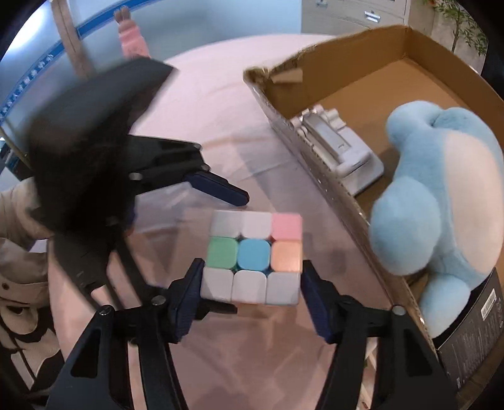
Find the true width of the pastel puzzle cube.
5.7 cm.
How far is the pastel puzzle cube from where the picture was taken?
11.1 cm.
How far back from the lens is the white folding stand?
16.0 cm.
